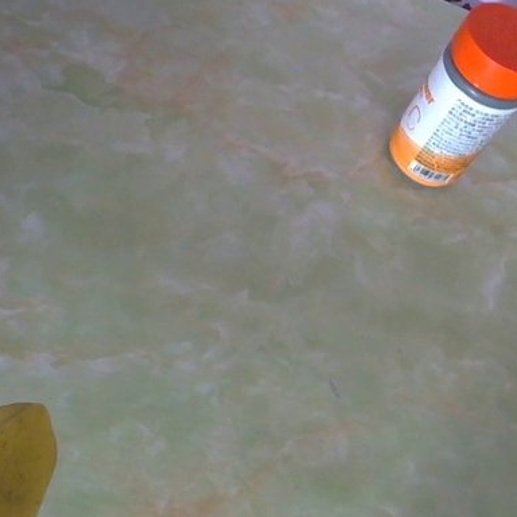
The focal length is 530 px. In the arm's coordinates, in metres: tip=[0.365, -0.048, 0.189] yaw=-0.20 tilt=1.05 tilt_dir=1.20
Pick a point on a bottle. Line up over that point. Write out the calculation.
Bottle: at (501, 51)
Going straight down, the gripper lands at: (211, 478)
Offset right in the picture ≈ 0.112 m
Offset up in the picture ≈ 0.189 m
Picture right, in the arm's axes = (cos(yaw), sin(yaw)) = (cos(-0.20), sin(-0.20)) = (0.980, -0.199)
Picture up, in the arm's axes = (-sin(yaw), cos(yaw)) = (0.199, 0.980)
Move = offset right * picture right + offset up * picture up = 0.112 * (0.980, -0.199) + 0.189 * (0.199, 0.980) = (0.147, 0.163) m
Goal = tip + move = (0.365, -0.048) + (0.147, 0.163) = (0.512, 0.115) m
Length of the move = sqrt(0.147^2 + 0.163^2) = 0.219 m
Lined up before the move (within 0.02 m)? 0.219 >= 0.02, so no
